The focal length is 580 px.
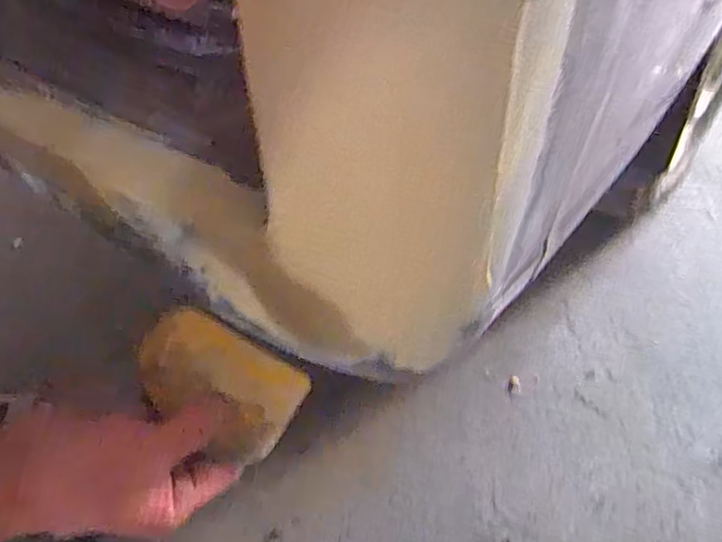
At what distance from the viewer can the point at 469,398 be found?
823 millimetres

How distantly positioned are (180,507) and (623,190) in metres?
0.854

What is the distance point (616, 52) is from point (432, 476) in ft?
1.944

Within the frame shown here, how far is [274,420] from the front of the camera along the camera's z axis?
1.117 feet

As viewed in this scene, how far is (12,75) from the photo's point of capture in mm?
491

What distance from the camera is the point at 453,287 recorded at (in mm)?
348

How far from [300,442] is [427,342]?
467 millimetres

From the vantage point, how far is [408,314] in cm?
36.5

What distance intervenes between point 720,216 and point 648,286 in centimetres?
22.6

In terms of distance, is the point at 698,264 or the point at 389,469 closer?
the point at 389,469

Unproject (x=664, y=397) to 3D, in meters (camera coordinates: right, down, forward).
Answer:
(0.423, 0.176, 0.809)

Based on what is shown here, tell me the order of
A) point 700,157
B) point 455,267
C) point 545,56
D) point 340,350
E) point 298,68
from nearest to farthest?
point 545,56, point 298,68, point 455,267, point 340,350, point 700,157

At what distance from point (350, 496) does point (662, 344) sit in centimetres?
51.0

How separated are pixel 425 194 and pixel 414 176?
1.2 centimetres

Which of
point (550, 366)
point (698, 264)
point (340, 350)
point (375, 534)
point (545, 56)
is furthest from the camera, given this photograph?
point (698, 264)

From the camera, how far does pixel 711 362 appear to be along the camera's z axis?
2.765ft

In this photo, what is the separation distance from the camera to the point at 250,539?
730 millimetres

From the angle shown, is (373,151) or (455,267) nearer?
(373,151)

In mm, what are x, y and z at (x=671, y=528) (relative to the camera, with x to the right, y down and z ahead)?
(373, 309, 697)

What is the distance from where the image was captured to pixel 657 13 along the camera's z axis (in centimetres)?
34.0

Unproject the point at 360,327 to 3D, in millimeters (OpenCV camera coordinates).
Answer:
(0, 37, 382)

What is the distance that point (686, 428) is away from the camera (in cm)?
77.8

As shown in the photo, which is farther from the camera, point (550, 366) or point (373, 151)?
point (550, 366)
